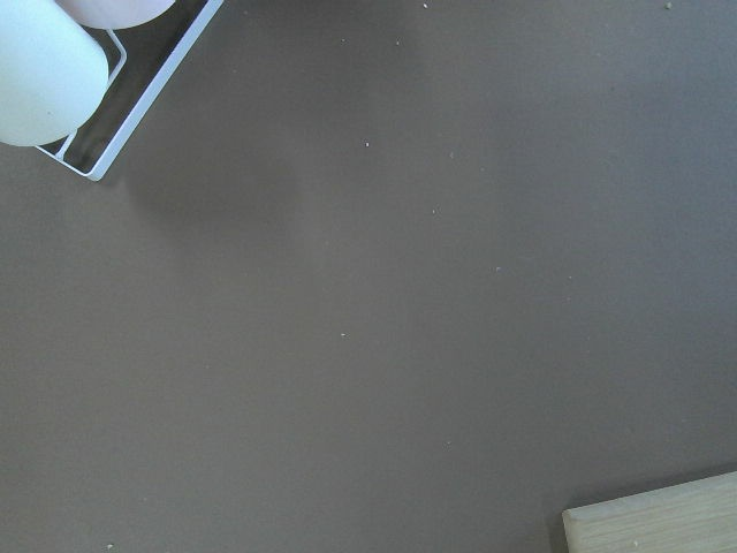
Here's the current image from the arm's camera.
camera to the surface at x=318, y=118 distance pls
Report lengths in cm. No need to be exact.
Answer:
~37 cm.
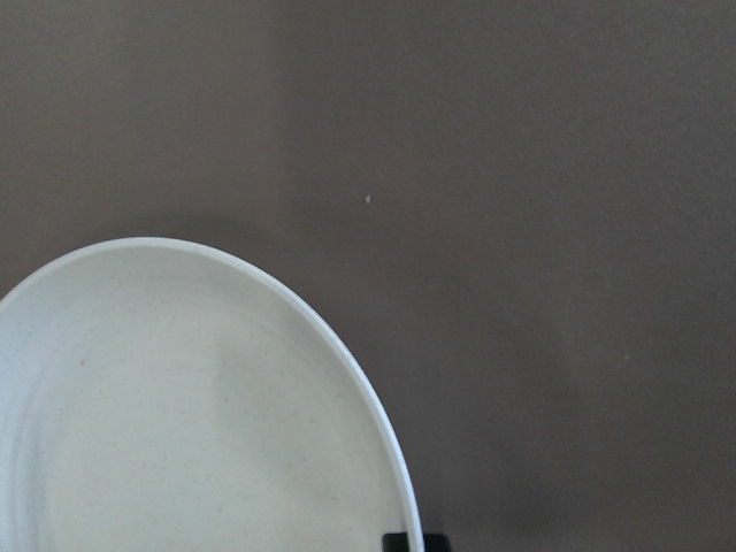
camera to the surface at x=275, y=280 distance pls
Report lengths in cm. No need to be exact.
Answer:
~18 cm.
